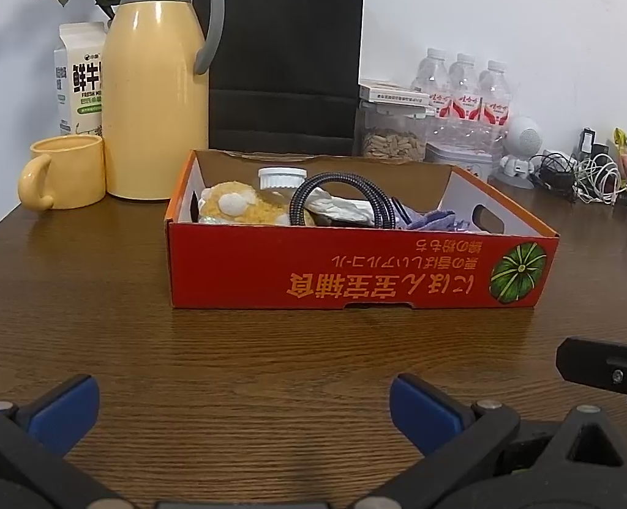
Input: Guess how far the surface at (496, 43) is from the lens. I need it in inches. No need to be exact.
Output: 30 in
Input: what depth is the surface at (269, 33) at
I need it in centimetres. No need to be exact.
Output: 62 cm
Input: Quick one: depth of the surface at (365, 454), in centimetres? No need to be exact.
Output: 23 cm
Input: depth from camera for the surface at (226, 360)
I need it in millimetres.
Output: 287 mm
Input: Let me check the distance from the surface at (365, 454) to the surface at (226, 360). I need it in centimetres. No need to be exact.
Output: 11 cm
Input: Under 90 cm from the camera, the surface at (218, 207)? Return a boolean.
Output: true
